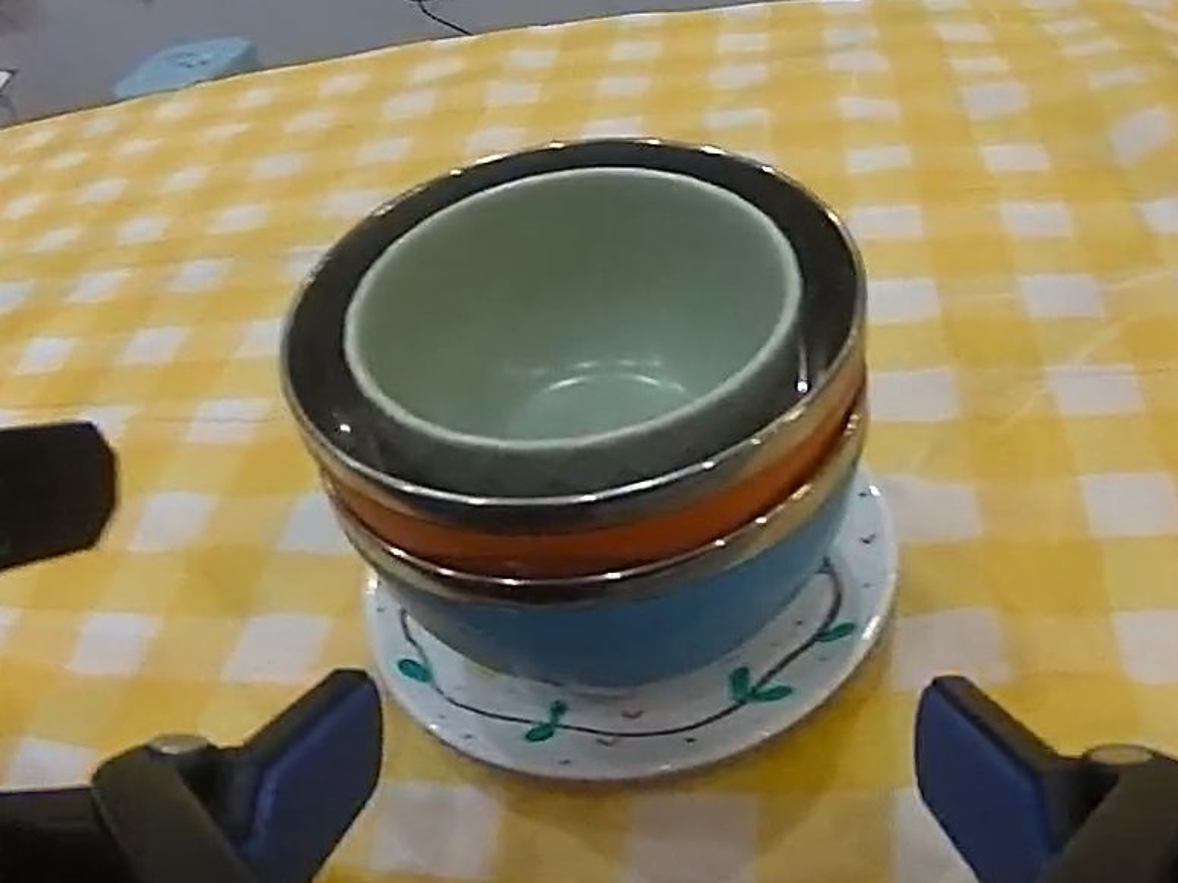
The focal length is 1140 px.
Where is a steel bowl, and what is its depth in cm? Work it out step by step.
Pixel: (335, 418)
Endpoints: (297, 424), (856, 252)
Apparent size = √((856 − 297)² + (424 − 252)²) = 585 px
Physical size ≈ 12.4 cm
Distance from the camera = focal length × physical size / apparent size = 1140 × 12.4 / 585 = 24.2 cm
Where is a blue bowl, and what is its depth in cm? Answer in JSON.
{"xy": [613, 637], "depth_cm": 22.5}
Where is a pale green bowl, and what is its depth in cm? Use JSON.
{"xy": [579, 329], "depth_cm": 28.2}
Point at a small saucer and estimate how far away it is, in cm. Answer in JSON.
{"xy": [774, 678], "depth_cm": 27.8}
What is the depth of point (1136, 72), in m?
0.528
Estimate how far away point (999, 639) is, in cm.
29.8
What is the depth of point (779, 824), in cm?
26.5
